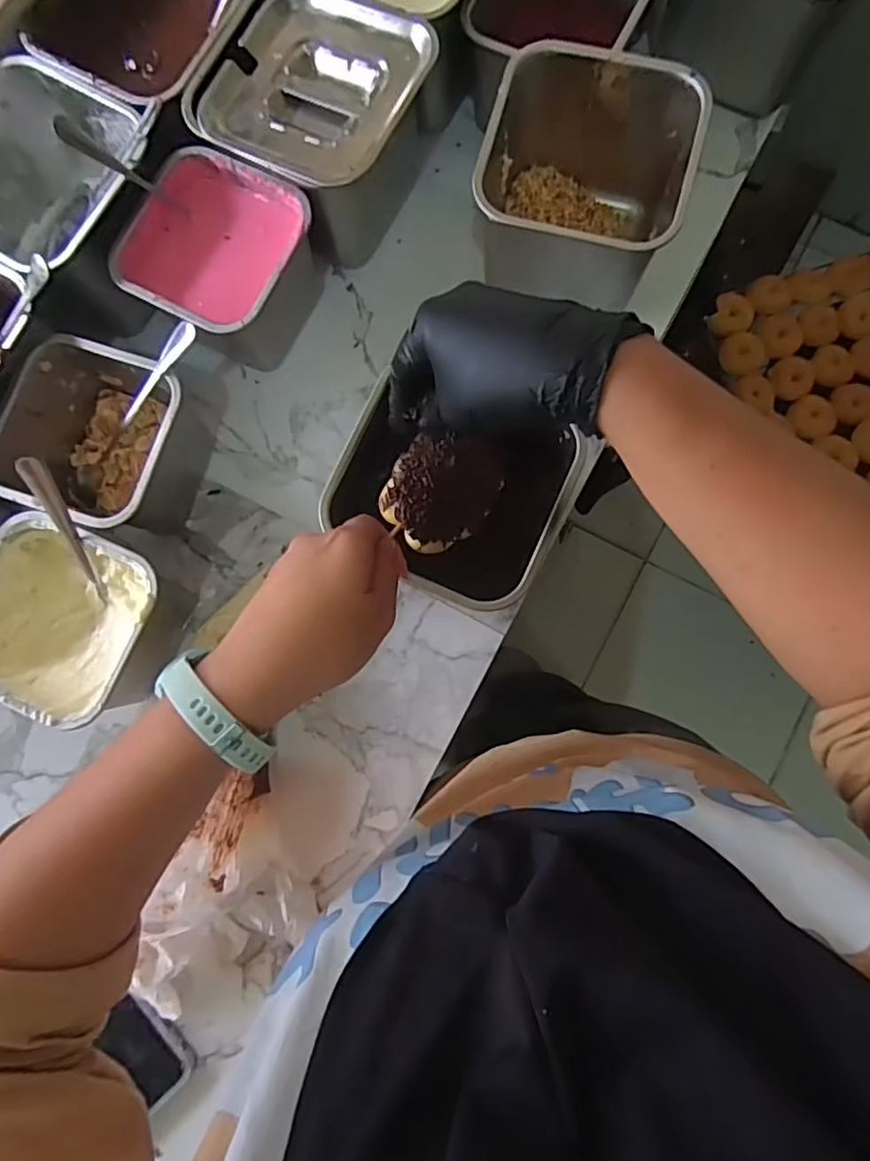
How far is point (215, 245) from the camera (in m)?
0.42
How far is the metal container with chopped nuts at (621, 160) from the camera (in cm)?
45.3
